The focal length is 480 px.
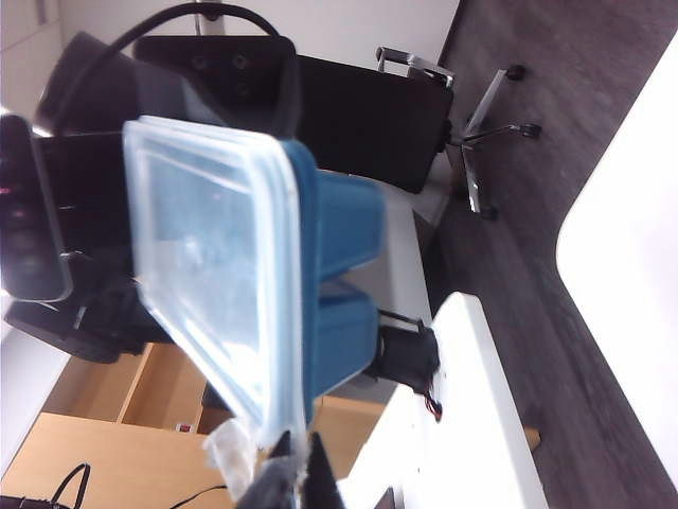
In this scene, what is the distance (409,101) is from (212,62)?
6.423 feet

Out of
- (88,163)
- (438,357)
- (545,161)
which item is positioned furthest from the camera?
(545,161)

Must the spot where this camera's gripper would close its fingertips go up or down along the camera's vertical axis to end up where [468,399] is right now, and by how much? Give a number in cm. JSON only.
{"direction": "down", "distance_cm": 9.6}

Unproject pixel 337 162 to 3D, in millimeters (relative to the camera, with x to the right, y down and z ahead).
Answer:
(-34, -403, 2147)

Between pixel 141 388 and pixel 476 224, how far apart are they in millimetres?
2260

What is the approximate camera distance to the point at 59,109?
23.1cm

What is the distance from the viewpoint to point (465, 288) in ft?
7.503

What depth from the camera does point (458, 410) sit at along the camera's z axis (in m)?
0.455

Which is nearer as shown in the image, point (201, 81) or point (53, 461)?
point (201, 81)

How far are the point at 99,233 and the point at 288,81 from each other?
10.4 centimetres

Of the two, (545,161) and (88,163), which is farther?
(545,161)

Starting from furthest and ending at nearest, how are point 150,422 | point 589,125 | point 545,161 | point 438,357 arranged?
point 150,422
point 545,161
point 589,125
point 438,357

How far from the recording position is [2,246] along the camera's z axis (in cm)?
18.4

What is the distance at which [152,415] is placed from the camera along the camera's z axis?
2.906 meters

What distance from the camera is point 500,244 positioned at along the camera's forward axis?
203.7 cm

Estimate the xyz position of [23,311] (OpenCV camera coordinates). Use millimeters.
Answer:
(-327, 59, 492)

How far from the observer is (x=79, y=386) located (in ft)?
10.264

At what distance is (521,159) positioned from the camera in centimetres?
201.1

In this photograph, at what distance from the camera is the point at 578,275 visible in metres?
0.451

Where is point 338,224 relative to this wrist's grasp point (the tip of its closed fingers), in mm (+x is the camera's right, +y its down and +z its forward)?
(7, -44, 16)

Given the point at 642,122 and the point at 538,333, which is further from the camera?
the point at 538,333

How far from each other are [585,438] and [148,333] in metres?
1.238

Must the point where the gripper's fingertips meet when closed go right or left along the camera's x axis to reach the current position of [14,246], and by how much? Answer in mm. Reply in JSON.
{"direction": "left", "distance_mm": 119}

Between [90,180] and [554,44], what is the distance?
84.89 inches

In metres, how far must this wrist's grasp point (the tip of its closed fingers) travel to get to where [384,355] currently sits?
0.424

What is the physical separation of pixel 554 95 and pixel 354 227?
202.0 centimetres

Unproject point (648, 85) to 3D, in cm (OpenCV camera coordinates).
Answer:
(25.4, -14.0, 40.4)
